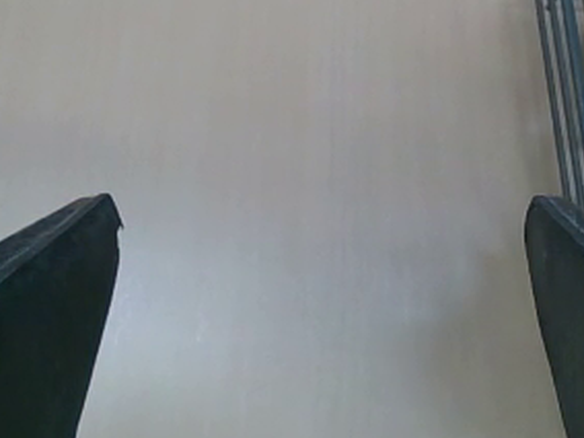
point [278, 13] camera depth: 15.5 inches
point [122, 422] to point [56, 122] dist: 5.3 inches
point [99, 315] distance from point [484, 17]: 12.5 inches
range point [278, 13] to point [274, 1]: 0.3 inches
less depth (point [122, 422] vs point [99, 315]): point [99, 315]
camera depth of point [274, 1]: 15.6 inches
